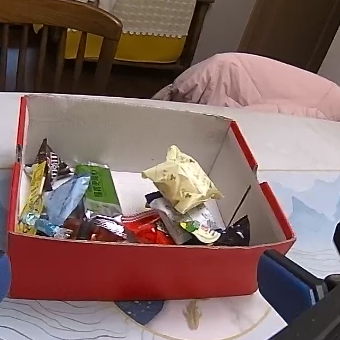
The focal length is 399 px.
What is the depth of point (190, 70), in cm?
100.1
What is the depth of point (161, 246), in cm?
33.4
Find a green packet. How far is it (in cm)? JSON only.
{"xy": [101, 190], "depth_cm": 48.5}
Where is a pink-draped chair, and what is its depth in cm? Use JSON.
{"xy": [261, 86], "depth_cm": 96.4}
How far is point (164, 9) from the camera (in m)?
2.04
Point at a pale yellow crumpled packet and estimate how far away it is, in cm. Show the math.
Location: (182, 179)
Edge pixels: (162, 162), (205, 204)
Size in the image = √((205 − 162)² + (204 − 162)²) = 60 px
Real size ≈ 6.5 cm
Distance = focal length × real size / size in the image = 399 × 6.5 / 60 = 43.2 cm
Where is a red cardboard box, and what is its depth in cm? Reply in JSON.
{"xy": [133, 273], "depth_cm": 36.4}
